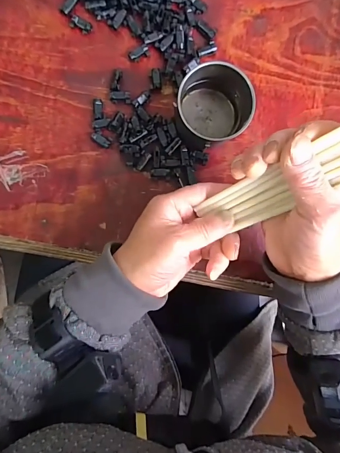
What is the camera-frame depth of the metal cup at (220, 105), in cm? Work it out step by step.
Edges: (203, 63), (203, 149)
Actual size across the view ≈ 9.4 cm
Apparent size = 149 - 63 = 86 px
Focal length ≈ 320 px
Depth = focal length · actual size / apparent size = 320 · 9.4 / 86 = 35.0 cm
